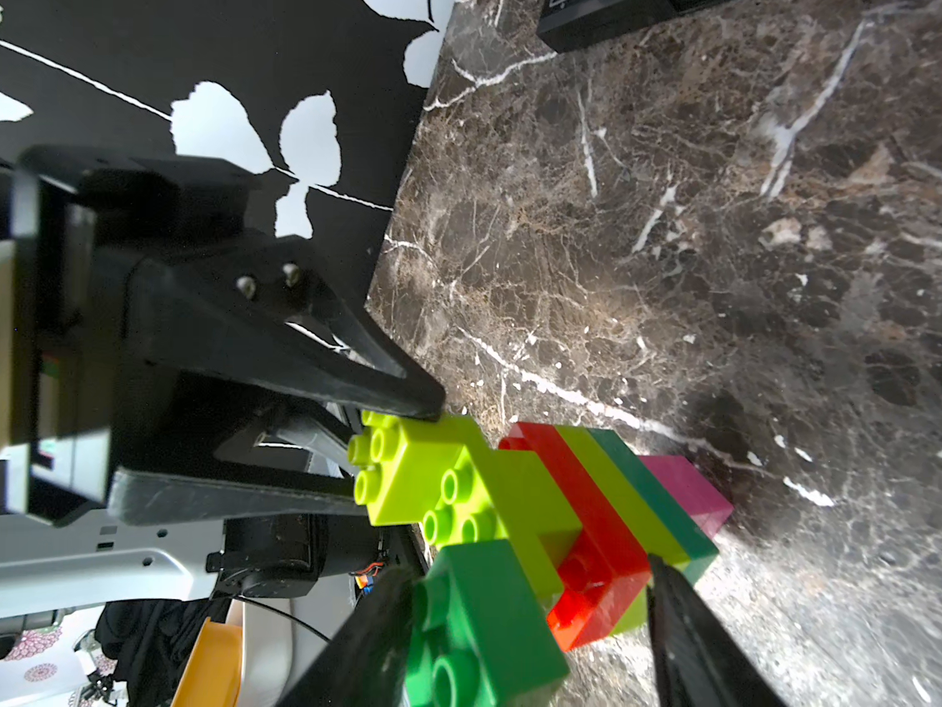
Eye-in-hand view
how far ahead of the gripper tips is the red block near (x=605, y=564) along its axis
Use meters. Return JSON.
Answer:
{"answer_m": 0.017}
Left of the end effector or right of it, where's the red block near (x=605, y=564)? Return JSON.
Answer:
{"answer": "right"}
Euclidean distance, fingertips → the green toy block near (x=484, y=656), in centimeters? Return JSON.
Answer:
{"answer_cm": 1.9}
